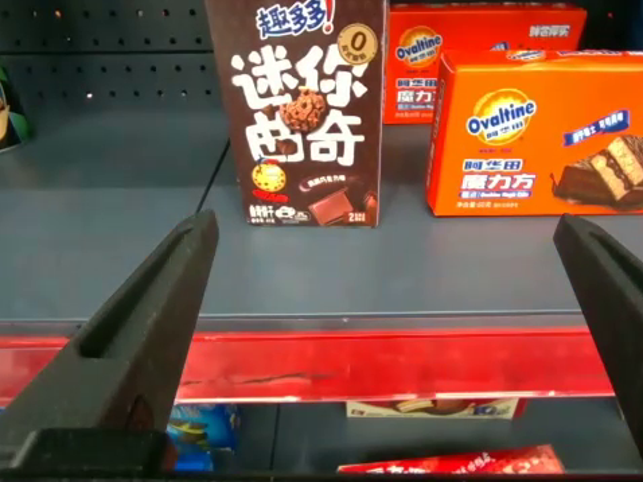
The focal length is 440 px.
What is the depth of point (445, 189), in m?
0.282
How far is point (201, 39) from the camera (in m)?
0.424
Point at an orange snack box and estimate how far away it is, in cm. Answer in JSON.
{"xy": [576, 132], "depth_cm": 26.1}
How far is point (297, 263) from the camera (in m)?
0.267
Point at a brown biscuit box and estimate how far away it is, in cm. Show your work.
Position in the image: (296, 112)
Opposite edges: (226, 111), (381, 111)
Size in pixels = 381 − 226 = 155 px
True size ≈ 8.7 cm
Depth = focal length × true size ÷ size in pixels = 440 × 8.7 ÷ 155 = 24.7 cm
